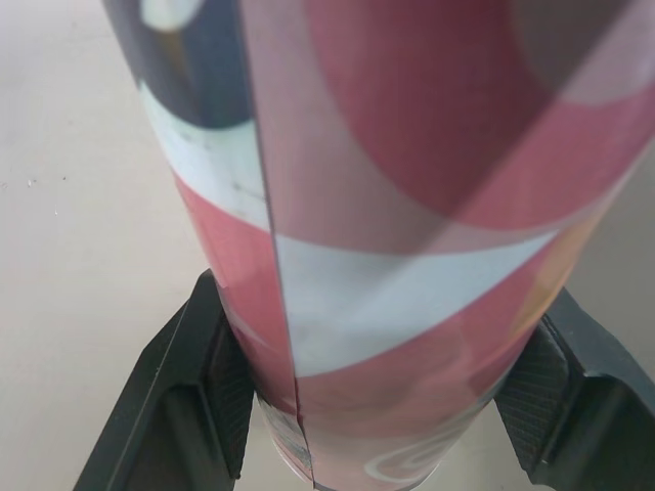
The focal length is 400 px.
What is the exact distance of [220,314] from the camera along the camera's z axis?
64 mm

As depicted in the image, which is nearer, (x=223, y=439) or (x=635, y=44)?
(x=635, y=44)

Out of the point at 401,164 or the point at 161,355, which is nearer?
the point at 401,164

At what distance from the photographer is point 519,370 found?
2.63 inches

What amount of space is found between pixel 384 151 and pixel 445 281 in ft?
0.066

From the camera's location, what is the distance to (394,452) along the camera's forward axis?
0.222 feet

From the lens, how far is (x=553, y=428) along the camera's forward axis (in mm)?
61

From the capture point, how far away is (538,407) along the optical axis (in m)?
0.063

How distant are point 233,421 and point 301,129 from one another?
0.050 meters

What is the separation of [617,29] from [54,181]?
0.617ft

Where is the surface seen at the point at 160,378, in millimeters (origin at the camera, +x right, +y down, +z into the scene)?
(-25, 20, 59)

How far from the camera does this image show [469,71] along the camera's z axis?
0.035 m

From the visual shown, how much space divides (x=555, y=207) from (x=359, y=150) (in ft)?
0.083

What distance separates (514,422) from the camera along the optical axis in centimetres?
6.9

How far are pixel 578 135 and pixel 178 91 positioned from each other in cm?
4.3

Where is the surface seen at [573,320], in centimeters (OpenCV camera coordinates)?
(3.9, 1.2, 6.3)

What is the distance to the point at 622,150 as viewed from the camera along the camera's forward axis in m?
0.046

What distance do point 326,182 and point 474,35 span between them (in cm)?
1.9

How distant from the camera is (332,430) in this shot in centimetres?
6.4

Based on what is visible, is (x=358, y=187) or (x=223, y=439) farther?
(x=223, y=439)

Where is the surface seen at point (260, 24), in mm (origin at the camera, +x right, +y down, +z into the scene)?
(-6, -20, 36)
